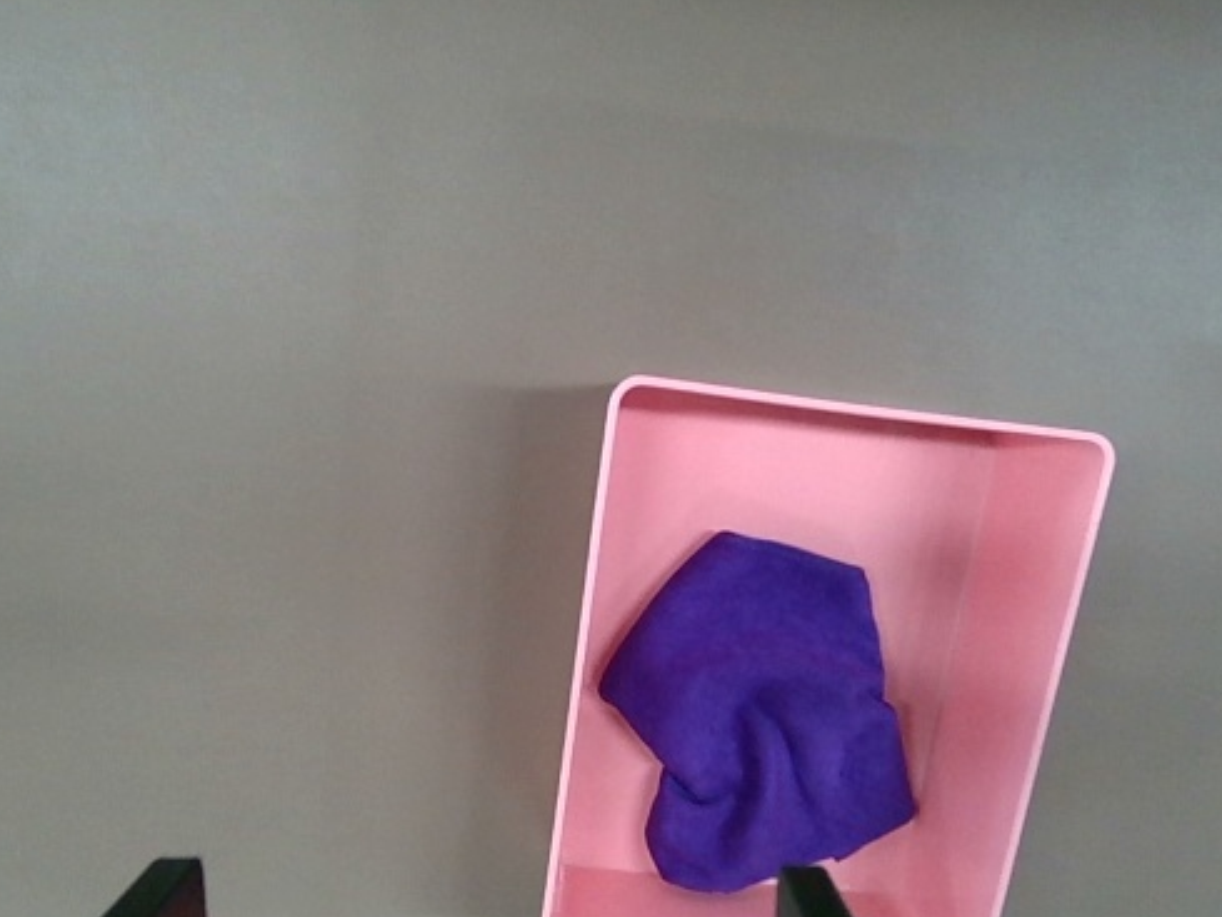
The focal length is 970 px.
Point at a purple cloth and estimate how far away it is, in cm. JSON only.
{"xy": [745, 673], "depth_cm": 55.7}
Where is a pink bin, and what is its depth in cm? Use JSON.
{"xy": [968, 518], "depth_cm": 56.3}
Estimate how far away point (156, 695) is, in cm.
57.6
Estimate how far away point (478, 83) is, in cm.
50.5
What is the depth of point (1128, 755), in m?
0.60
